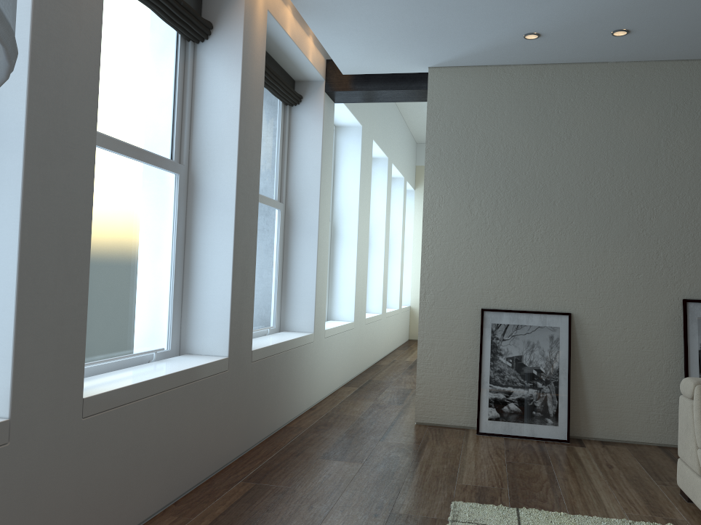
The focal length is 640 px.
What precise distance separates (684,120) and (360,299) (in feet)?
13.5

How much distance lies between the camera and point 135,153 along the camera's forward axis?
344 cm

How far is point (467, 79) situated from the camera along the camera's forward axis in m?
5.36

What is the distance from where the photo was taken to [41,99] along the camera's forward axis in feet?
7.35

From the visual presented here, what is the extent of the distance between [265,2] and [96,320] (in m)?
2.46

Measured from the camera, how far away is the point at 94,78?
2.53 m

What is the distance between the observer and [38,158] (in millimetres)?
2240

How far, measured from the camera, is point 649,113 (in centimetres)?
505

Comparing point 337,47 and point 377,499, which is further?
point 337,47

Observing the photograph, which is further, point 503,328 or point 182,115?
point 503,328

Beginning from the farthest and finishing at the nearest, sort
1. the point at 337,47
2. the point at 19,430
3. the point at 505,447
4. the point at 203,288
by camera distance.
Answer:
the point at 337,47
the point at 505,447
the point at 203,288
the point at 19,430

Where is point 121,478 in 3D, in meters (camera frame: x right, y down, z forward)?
(-1.00, 0.95, 2.83)

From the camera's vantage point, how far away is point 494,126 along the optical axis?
530 cm

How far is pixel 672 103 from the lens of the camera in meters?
5.02

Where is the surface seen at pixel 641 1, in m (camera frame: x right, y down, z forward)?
(1.82, -1.63, 4.03)

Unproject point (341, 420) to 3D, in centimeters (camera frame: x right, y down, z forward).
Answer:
(-8, 132, 539)

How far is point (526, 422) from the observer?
5017 millimetres

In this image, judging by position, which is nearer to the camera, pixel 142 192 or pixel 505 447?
pixel 142 192

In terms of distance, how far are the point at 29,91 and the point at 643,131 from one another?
14.7ft

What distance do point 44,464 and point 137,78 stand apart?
210 centimetres

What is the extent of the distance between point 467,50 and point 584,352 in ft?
8.35

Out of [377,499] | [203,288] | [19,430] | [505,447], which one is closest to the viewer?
[19,430]

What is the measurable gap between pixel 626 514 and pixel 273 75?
394cm
